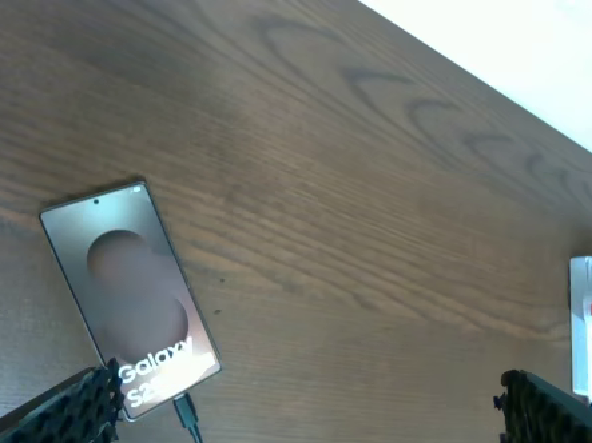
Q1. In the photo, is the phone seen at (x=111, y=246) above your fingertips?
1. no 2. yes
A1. 2

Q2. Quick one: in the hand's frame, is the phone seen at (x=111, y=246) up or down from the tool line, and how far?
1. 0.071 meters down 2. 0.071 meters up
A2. 1

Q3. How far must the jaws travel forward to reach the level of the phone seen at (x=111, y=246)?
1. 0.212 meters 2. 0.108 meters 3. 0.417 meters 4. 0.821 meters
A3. 1

